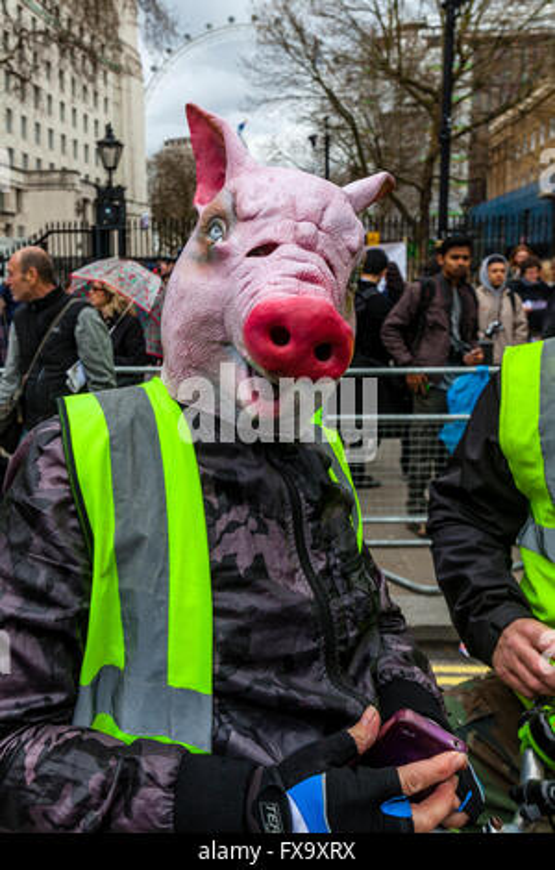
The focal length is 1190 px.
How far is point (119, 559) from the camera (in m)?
1.348
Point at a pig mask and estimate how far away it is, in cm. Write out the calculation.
Position in the image: (263, 273)
Edges: (252, 413), (274, 169)
Size in pixels = sqrt((274 - 252)**2 + (413 - 169)**2) = 245 px
True size ~ 29.6 cm
Distance from the camera = focal length * true size / size in pixels = 1190 * 29.6 / 245 = 143.8 cm
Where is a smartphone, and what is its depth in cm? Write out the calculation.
Position in the image: (409, 741)
Edges: (365, 754), (463, 741)
Size in pixels = sqrt((463 - 365)**2 + (754 - 741)**2) = 99 px
True size ~ 11.2 cm
Distance from the camera = focal length * true size / size in pixels = 1190 * 11.2 / 99 = 134.6 cm
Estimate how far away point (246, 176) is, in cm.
149.7
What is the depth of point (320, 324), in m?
1.326
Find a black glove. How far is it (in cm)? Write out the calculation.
Position in the image: (328, 793)
Edges: (248, 791), (407, 800)
Size in pixels = sqrt((407 - 248)**2 + (800 - 791)**2) = 159 px
True size ~ 16.9 cm
Distance from the camera = focal length * true size / size in pixels = 1190 * 16.9 / 159 = 126.5 cm
